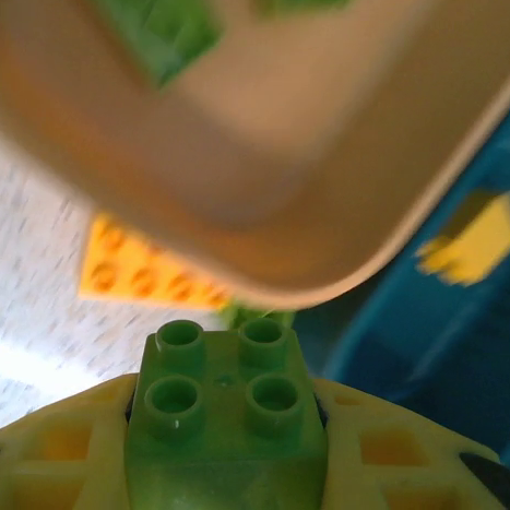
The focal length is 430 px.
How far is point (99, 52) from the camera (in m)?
0.154
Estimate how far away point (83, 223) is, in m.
0.173
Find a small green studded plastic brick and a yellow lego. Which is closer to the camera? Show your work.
Small green studded plastic brick: pixel (226, 433), depth ≈ 6.5 cm
Yellow lego: pixel (486, 228), depth ≈ 21.3 cm
Comparison: 6.5 < 21.3
Answer: small green studded plastic brick
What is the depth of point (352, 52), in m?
0.190
